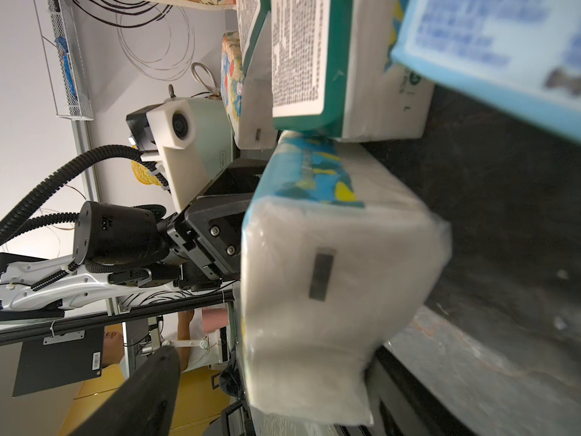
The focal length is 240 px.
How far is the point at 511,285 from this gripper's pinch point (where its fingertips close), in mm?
96

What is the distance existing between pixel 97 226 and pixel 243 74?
20.1 centimetres

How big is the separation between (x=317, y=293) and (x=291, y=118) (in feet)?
0.313

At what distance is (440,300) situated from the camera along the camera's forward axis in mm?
130

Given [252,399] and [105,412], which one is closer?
[105,412]

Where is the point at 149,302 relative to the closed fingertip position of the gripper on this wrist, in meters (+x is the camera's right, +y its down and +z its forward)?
(-0.456, 0.209, 0.667)

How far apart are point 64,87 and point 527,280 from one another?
0.787m

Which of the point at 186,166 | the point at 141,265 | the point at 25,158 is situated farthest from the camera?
the point at 25,158

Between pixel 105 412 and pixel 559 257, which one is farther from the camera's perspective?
pixel 559 257

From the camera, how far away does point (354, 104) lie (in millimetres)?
107

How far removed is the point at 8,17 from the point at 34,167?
32.0 centimetres

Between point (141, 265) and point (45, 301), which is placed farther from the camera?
point (45, 301)

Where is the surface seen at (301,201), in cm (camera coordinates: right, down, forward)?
(0.3, -0.4, 6.9)

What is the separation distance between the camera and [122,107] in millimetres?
632

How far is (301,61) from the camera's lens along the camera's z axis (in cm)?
11.8

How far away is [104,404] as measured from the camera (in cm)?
6.2

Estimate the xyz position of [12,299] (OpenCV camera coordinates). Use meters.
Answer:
(-0.369, 0.101, 0.292)

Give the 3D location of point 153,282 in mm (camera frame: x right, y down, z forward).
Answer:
(-180, 79, 304)

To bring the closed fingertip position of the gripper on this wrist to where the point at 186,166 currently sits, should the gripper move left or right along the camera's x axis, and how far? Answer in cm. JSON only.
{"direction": "left", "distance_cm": 8.8}

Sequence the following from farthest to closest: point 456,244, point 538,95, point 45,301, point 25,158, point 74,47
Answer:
1. point 25,158
2. point 74,47
3. point 45,301
4. point 456,244
5. point 538,95

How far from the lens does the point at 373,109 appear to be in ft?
0.362

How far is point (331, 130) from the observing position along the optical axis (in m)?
0.112

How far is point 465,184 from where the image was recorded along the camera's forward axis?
0.114 metres

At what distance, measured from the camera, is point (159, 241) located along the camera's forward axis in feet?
0.826

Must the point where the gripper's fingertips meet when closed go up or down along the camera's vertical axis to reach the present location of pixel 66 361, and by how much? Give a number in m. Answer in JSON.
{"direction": "down", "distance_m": 0.404}

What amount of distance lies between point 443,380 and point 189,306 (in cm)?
80.2

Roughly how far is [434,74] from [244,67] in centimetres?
21.7
